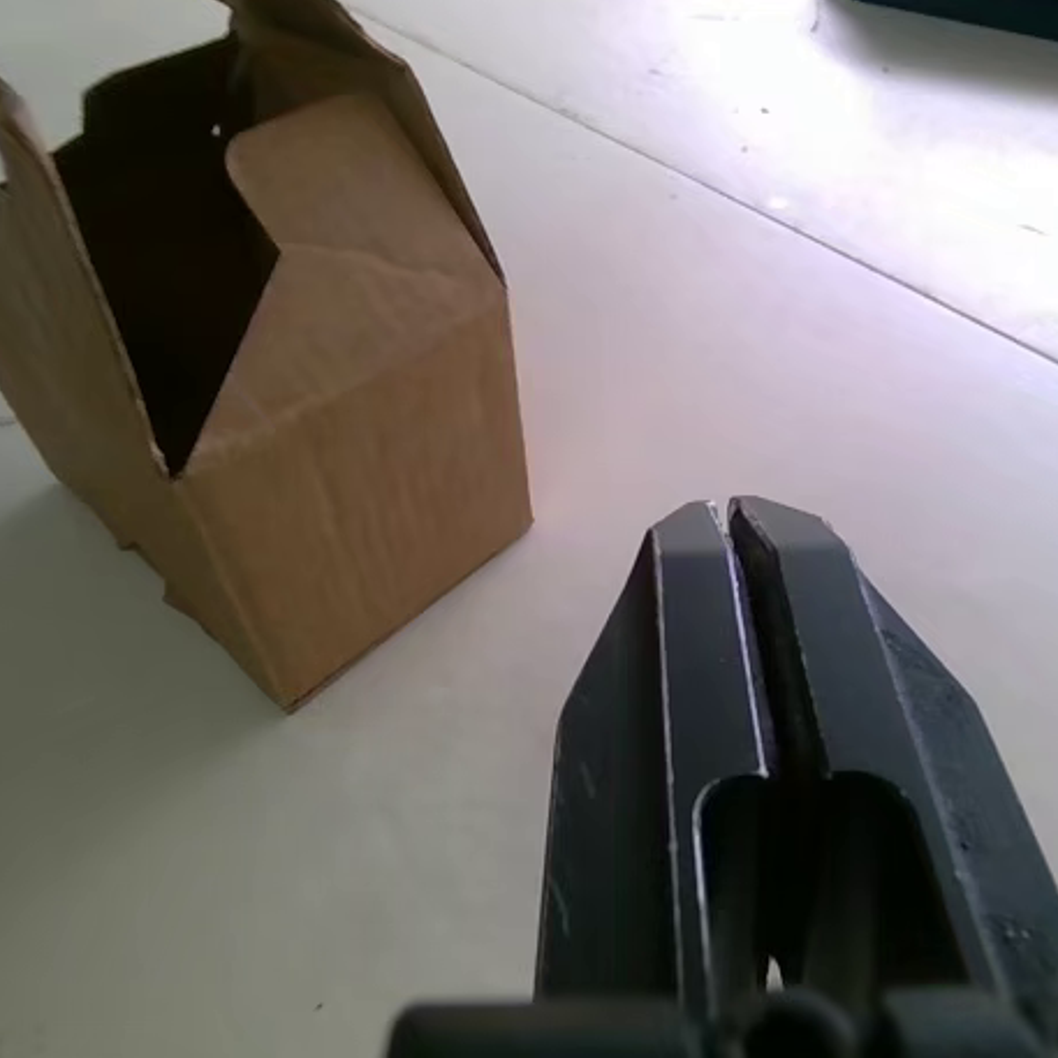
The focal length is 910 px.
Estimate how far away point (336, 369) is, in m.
0.142
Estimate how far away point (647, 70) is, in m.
0.360
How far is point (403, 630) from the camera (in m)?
0.182
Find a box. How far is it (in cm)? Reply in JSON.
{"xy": [285, 413], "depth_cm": 13.8}
